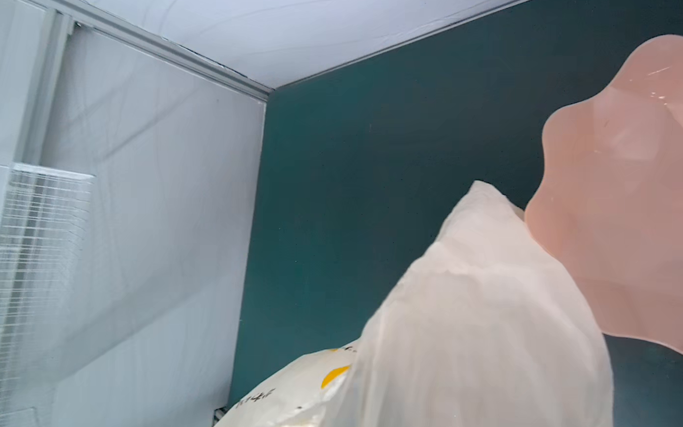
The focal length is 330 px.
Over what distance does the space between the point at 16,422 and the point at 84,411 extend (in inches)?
3.40

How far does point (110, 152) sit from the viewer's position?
2.127 feet

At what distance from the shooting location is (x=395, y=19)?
49.8 cm

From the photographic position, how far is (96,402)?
665 mm

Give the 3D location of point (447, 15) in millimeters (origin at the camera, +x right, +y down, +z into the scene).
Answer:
(158, -274, 467)

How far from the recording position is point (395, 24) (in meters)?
0.506

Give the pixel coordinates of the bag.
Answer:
(447, 375)

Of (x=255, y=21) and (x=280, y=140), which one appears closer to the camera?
(x=255, y=21)

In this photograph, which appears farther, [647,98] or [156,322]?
[156,322]

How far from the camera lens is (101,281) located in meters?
0.655

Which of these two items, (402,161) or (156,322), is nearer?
(402,161)

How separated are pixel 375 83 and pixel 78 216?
0.562m

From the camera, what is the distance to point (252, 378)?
737 millimetres

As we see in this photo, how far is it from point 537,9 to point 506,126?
0.144 meters

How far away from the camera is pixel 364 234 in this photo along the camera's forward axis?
1.819 feet

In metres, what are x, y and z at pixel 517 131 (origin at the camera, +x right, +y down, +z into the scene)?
(0.221, -0.096, 0.393)

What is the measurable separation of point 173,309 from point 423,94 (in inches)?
25.28

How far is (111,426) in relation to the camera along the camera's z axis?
0.683 meters
